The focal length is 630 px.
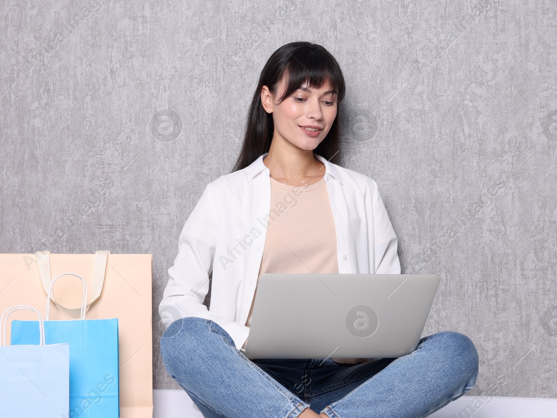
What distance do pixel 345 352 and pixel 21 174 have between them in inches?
51.9

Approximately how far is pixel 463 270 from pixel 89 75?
1410 mm

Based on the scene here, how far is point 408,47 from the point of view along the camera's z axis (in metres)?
2.10

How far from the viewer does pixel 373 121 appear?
211 cm

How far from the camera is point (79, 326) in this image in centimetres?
175

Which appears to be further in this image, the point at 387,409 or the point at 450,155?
the point at 450,155

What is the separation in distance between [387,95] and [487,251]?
0.61 metres

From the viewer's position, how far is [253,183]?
1.92 m

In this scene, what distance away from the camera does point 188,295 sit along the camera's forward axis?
1.79 metres

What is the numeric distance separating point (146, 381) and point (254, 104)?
0.92m

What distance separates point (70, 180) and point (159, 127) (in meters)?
0.35

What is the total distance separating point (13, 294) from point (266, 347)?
895mm

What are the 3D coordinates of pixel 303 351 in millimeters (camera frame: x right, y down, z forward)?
(59, 330, 1452)

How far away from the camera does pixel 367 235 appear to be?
1.96m

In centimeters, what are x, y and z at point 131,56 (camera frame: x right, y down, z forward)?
(-50, -52, 214)

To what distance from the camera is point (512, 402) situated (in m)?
2.02

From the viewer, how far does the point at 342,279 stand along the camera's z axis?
133 cm

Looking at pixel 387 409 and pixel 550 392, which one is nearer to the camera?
pixel 387 409

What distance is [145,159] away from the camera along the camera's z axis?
213cm

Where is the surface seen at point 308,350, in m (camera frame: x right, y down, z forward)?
(0.07, 0.33, 1.45)

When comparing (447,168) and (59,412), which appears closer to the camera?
(59,412)
